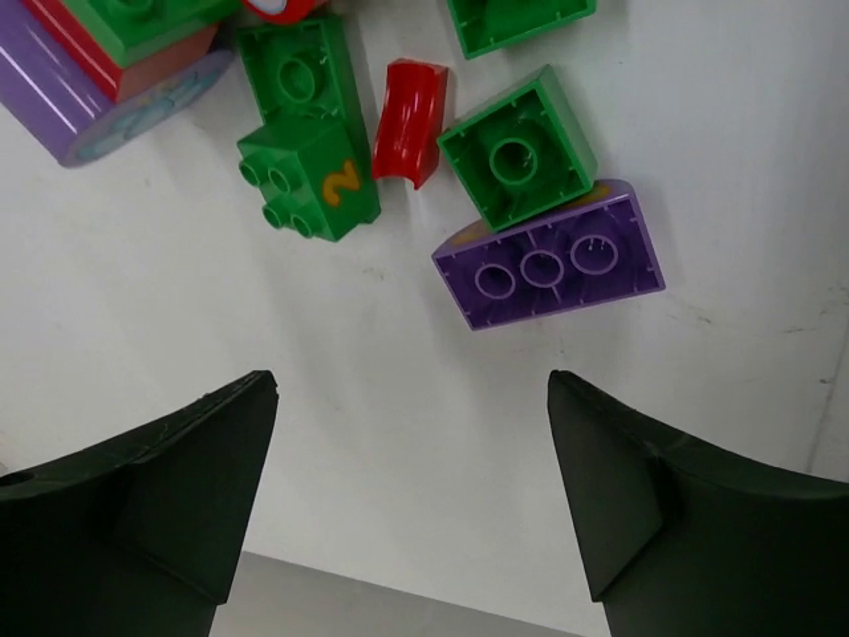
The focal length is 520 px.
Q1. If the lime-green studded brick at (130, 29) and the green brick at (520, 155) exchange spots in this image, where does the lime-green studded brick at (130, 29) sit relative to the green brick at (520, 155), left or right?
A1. right

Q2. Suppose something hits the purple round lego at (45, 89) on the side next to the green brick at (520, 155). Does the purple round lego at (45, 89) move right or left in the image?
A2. left

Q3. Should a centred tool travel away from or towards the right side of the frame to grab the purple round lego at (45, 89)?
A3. away from

